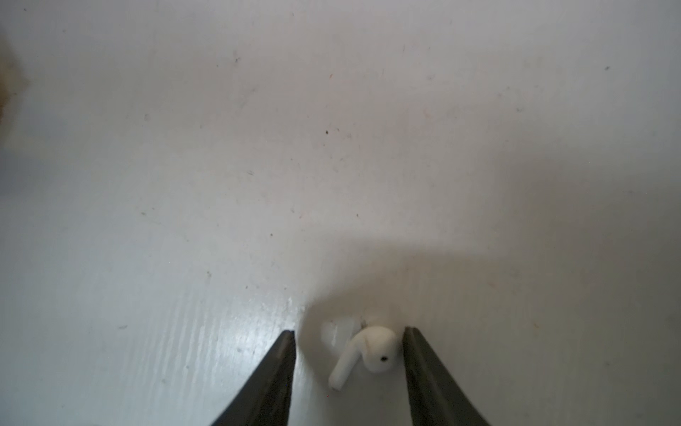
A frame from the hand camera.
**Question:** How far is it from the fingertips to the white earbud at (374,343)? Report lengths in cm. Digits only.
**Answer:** 1.5

